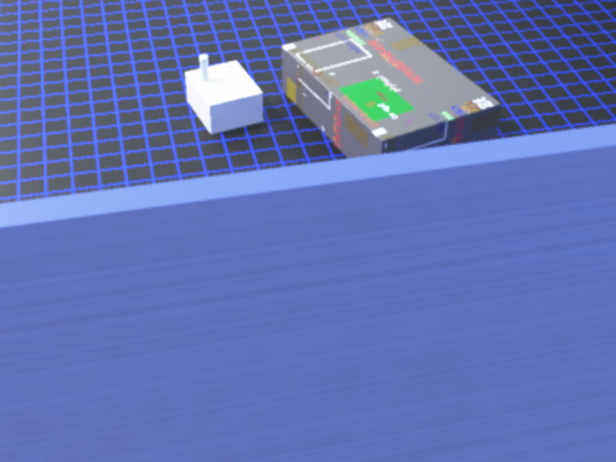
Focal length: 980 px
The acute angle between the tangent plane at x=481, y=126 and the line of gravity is 0°.
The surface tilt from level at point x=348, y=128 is 90°.
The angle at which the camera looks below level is 40°.
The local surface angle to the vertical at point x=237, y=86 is 90°.
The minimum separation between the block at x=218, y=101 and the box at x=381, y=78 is 45 mm.
